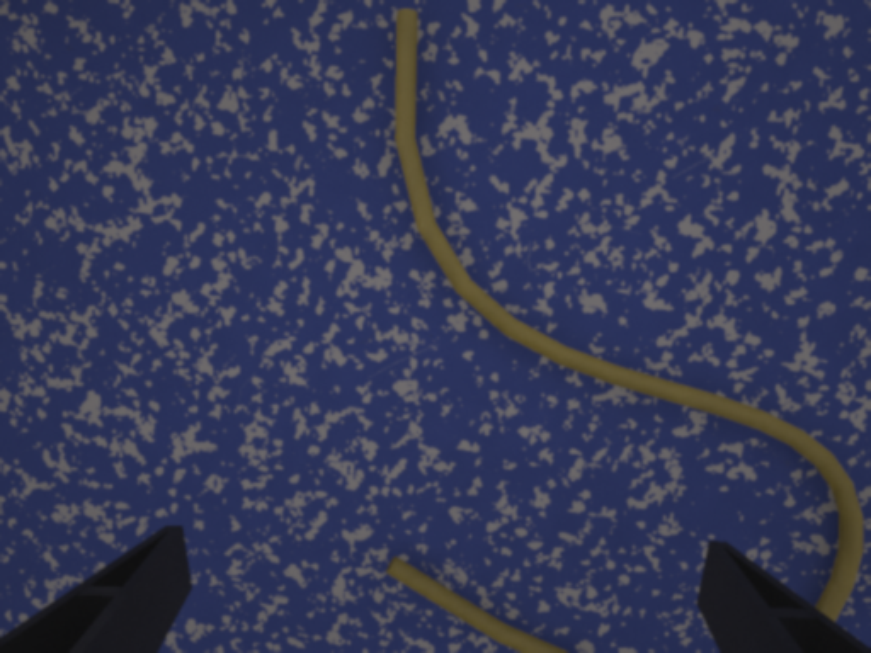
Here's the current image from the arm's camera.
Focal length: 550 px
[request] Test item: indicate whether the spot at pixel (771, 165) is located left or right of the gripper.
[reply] right
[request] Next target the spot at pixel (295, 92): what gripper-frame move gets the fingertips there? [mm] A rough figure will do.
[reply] 44 mm to the left; 90 mm up; 87 mm forward
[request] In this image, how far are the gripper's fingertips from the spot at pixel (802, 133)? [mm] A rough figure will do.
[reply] 147 mm
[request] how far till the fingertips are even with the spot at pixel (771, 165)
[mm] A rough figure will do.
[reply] 77 mm
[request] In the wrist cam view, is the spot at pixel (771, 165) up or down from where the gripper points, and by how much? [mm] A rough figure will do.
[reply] 70 mm up
